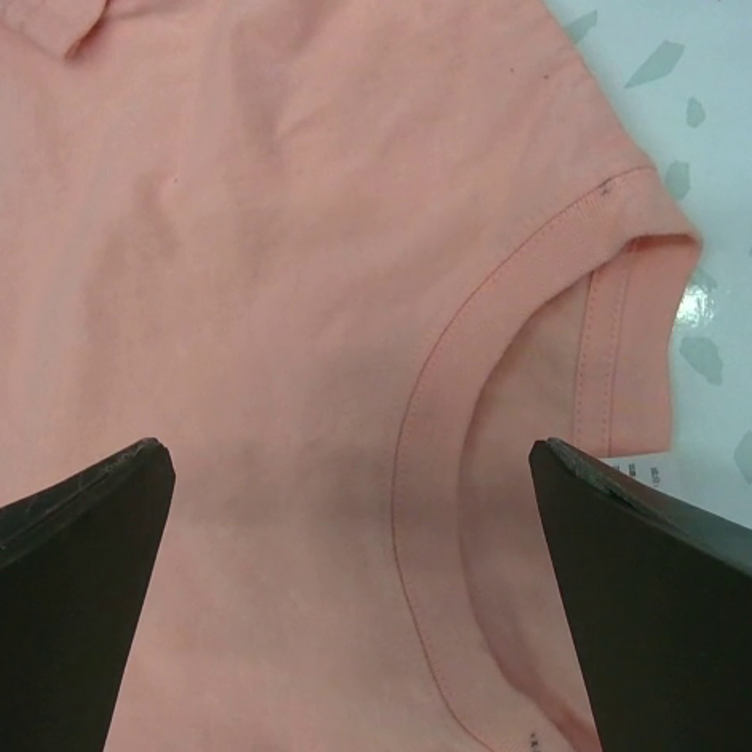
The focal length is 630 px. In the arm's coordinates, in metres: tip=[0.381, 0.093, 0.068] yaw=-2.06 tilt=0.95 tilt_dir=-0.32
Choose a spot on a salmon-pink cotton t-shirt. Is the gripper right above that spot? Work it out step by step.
Salmon-pink cotton t-shirt: pixel (336, 240)
Spot straight below the gripper: (389, 442)
Gap right in the image: about -0.017 m
Gap up in the image: about 0.066 m
Image right, in the arm's axes = (cos(yaw), sin(yaw)) = (cos(-2.06), sin(-2.06)) = (-0.470, -0.883)
Image up, in the arm's axes = (-sin(yaw), cos(yaw)) = (0.883, -0.470)
Move = gap right * image right + gap up * image up = -0.017 * (-0.470, -0.883) + 0.066 * (0.883, -0.470) = (0.066, -0.016) m
Target = tip + move = (0.381, 0.093) + (0.066, -0.016) = (0.447, 0.077) m
Length of the move = sqrt(0.066^2 + (-0.016)^2) = 0.068 m
Lined up (within 0.02 m)? 0.068 >= 0.02, so no
